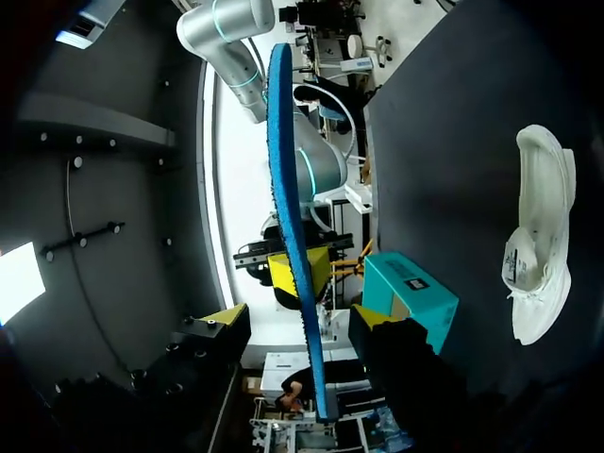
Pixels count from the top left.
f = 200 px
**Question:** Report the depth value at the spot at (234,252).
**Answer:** Close to 3344 mm.

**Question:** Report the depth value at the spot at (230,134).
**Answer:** Close to 2927 mm.

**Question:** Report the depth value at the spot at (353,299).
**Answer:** Close to 3373 mm.

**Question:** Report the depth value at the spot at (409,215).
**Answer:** Close to 589 mm.

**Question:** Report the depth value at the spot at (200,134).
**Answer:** Close to 2536 mm.

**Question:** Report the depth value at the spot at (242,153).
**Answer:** Close to 2983 mm.

